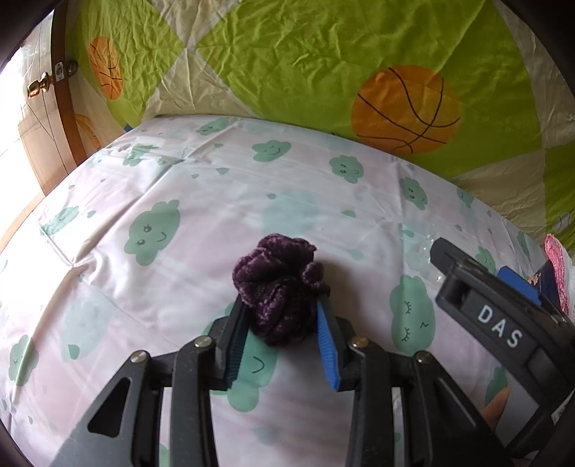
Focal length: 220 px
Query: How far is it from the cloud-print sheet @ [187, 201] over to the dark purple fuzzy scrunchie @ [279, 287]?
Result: 0.13 m.
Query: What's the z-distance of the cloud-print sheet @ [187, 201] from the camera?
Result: 0.18 m.
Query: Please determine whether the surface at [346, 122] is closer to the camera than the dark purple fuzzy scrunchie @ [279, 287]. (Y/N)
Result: N.
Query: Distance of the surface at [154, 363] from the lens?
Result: 0.07 m.
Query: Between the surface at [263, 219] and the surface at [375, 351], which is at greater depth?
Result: The surface at [263, 219].
